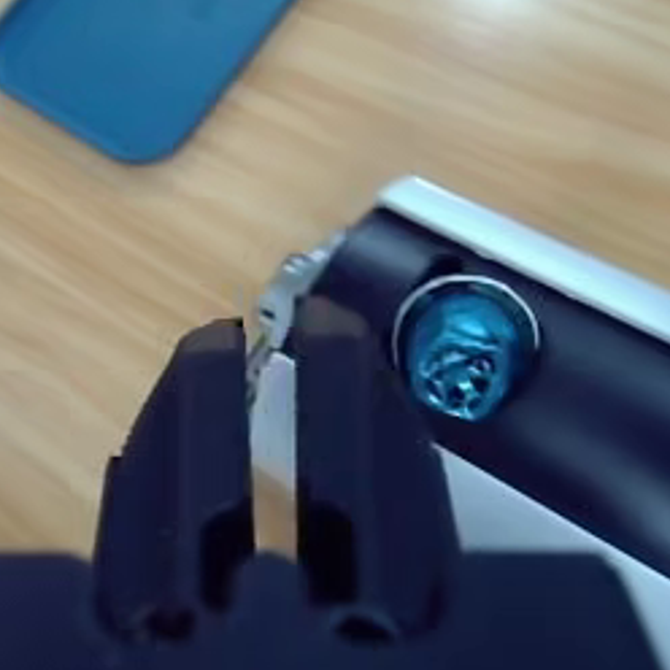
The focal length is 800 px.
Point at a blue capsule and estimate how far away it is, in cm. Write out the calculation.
Position in the image: (468, 333)
Endpoints: (401, 313), (525, 375)
Span in the image = √((525 - 401)² + (375 - 313)²) = 139 px
True span ≈ 3.3 cm
Distance = focal length × true span / span in the image = 800 × 3.3 / 139 = 19.0 cm
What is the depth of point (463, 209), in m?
0.23
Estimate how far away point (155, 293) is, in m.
0.47
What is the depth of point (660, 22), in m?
0.46
